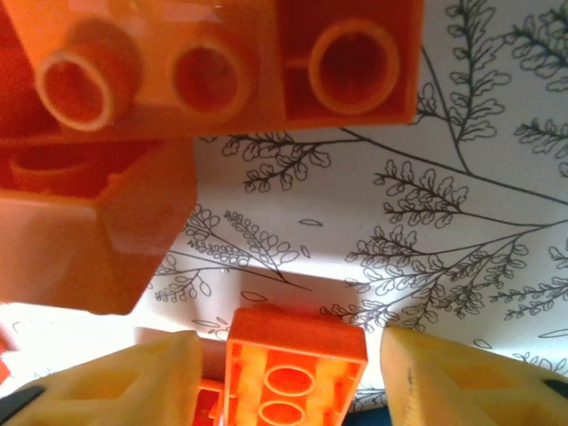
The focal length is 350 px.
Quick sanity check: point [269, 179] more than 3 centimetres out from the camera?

Yep

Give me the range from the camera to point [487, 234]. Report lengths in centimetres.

7.2 centimetres

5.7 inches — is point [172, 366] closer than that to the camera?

Yep

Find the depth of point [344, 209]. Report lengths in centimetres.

7.2 centimetres

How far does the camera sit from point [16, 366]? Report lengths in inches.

4.7 inches

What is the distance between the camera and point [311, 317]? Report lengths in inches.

3.5 inches

